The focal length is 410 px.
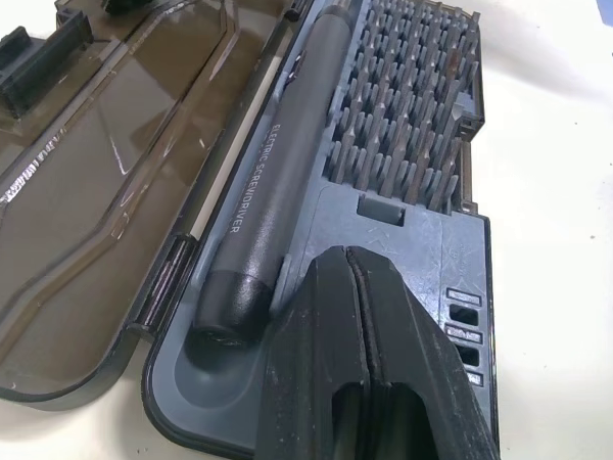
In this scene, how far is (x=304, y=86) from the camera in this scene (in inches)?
5.31

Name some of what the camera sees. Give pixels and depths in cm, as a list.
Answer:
- dark driver handle [277, 175]: 11.0 cm

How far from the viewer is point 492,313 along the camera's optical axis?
108 mm

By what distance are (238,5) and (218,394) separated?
0.555 feet

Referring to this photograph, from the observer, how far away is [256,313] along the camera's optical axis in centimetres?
9.2

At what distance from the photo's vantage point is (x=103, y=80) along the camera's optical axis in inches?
5.73

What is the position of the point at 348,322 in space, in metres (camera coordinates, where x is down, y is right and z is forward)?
(0.015, 0.007, 0.064)

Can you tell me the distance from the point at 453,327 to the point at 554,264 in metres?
0.058

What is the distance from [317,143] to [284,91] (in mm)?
29

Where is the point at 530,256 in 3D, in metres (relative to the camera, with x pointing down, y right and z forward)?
(0.009, 0.076, 0.136)

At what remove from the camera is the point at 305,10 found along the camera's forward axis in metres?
0.172

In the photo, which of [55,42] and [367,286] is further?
[55,42]

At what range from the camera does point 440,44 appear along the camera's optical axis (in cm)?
17.3

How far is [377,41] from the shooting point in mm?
165

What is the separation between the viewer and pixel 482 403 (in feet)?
0.313

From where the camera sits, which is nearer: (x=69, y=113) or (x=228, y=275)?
(x=228, y=275)

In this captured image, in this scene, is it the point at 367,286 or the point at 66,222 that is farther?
the point at 66,222

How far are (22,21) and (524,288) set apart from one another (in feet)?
0.699
